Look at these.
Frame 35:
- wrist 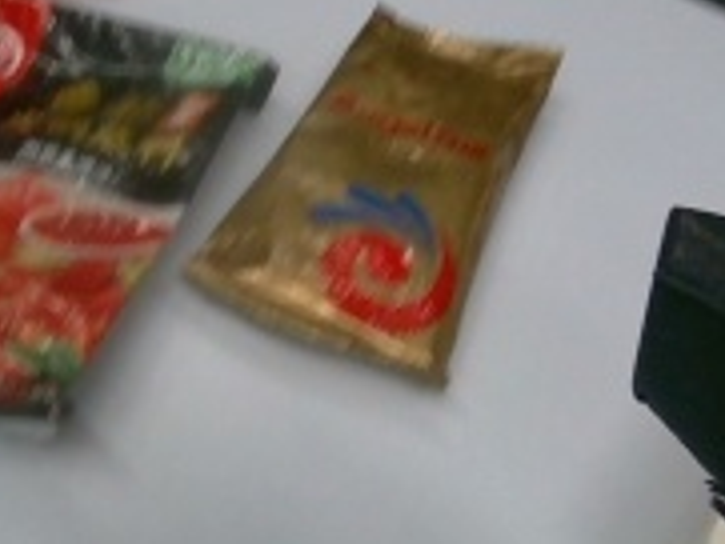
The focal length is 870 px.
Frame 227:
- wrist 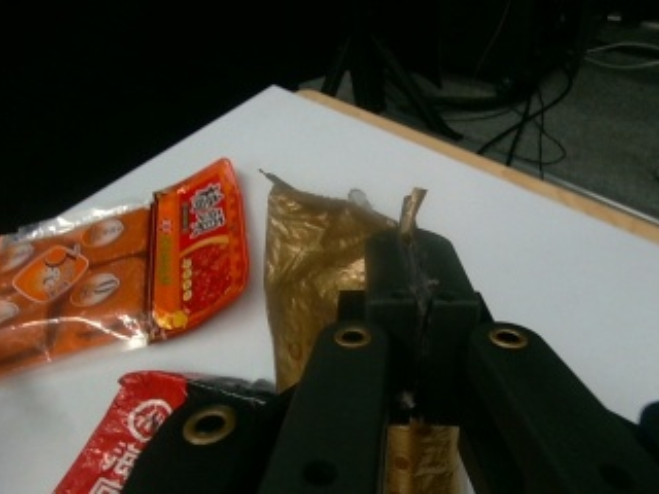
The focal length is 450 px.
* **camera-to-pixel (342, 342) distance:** 7.3 centimetres
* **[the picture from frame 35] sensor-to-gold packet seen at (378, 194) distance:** 32.6 centimetres
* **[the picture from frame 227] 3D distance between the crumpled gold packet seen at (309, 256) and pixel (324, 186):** 30.5 centimetres
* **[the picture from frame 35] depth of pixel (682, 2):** 50.6 centimetres
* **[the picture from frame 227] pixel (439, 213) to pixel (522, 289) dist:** 10.0 centimetres
